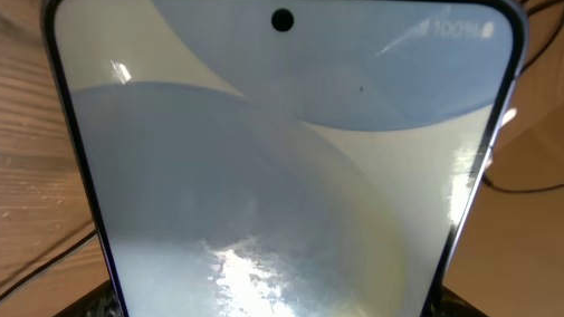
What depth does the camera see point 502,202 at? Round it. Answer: 0.80 m from the camera.
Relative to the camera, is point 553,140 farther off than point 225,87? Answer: yes
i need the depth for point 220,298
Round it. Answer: Close to 0.09 m.
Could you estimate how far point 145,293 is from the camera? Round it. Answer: Roughly 0.09 m from the viewpoint.
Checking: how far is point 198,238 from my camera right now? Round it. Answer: 0.08 m from the camera.
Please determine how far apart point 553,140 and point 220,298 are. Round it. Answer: They're about 0.90 m apart.
